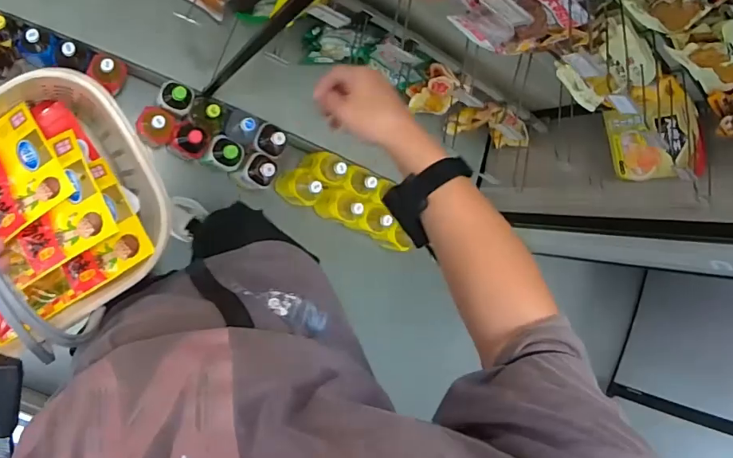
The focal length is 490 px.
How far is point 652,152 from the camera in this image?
1.082 metres

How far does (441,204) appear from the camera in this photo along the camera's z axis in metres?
0.449

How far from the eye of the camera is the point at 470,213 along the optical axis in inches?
17.11

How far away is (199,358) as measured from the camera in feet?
1.064

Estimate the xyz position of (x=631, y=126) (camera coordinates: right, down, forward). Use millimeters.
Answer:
(669, -220, 1058)

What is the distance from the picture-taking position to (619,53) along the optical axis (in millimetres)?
811

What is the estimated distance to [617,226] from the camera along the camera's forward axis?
1182 mm

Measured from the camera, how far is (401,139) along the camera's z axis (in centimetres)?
46.7

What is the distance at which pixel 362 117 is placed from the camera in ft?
1.582

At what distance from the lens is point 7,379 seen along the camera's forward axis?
0.294m
